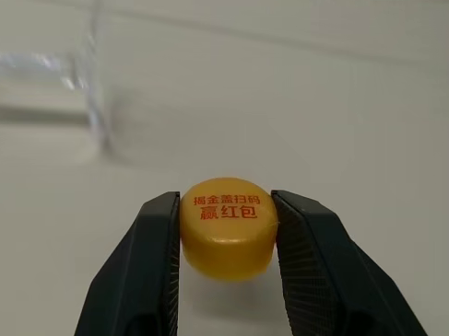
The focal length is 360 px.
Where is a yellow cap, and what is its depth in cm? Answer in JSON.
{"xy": [230, 239], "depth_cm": 8.2}
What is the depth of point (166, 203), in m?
0.091
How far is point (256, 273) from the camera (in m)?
0.090
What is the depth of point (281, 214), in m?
0.089
